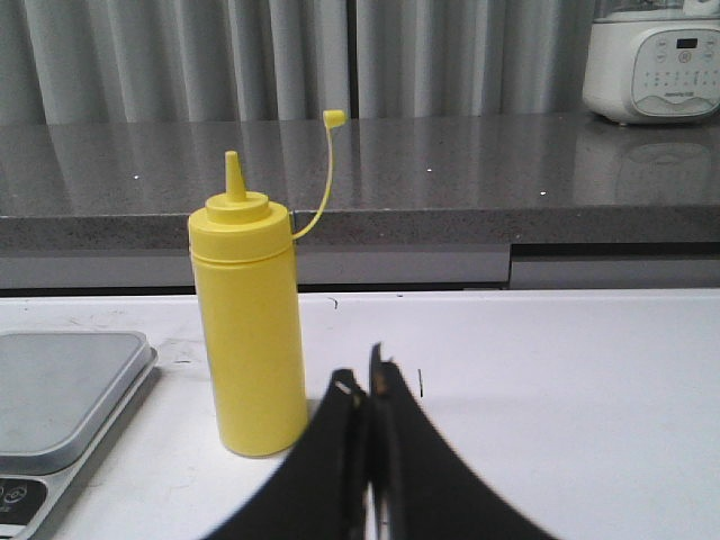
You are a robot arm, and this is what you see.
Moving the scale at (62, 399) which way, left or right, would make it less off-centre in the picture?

Right

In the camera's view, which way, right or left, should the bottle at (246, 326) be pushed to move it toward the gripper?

Right

